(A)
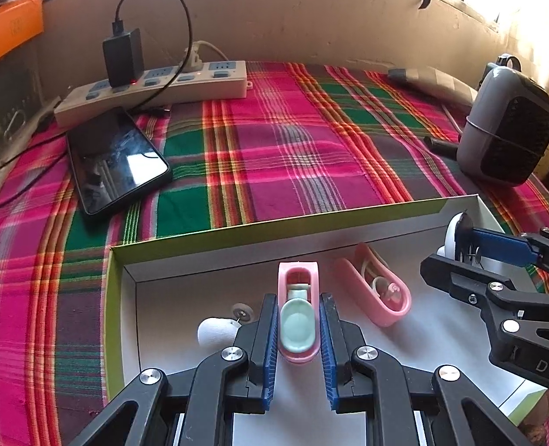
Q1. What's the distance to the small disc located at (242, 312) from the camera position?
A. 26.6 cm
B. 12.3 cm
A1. B.

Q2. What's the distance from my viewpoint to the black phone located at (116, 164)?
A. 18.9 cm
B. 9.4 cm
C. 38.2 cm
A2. A.

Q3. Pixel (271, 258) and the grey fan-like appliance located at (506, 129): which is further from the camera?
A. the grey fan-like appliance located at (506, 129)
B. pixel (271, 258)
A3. A.

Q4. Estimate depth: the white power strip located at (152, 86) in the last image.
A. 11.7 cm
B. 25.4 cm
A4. B.

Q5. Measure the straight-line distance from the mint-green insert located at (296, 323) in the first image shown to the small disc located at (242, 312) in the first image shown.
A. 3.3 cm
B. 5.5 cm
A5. A.

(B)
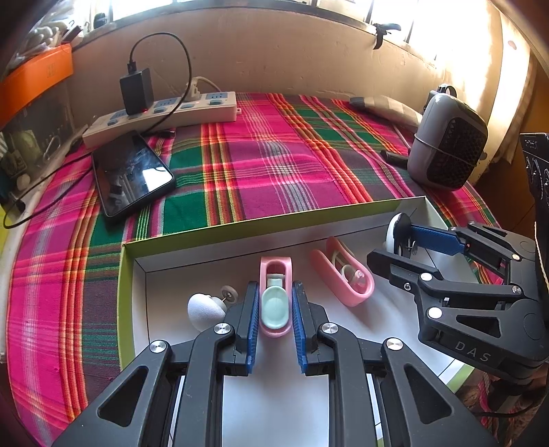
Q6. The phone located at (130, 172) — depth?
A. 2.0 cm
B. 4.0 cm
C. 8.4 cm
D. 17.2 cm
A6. D.

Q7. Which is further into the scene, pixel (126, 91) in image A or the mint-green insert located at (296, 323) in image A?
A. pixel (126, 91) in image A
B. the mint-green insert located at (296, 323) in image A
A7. A.

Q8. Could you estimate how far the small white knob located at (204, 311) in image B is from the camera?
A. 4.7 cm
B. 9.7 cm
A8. B.

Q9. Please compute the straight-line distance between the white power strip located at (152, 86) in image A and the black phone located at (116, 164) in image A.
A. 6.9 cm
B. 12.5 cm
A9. B.

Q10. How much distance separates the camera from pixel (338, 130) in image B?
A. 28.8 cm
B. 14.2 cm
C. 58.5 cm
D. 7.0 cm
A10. A.

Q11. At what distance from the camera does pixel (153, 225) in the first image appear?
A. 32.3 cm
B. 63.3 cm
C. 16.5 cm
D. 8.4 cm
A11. C.

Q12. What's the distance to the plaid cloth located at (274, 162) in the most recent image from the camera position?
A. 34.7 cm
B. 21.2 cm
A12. B.

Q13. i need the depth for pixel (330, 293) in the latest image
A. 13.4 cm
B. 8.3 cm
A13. A.

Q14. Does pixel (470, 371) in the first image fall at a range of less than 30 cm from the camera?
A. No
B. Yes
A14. B.

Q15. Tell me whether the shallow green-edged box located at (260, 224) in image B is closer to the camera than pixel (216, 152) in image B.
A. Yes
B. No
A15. A.

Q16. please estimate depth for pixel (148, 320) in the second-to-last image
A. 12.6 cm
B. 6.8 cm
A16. A.

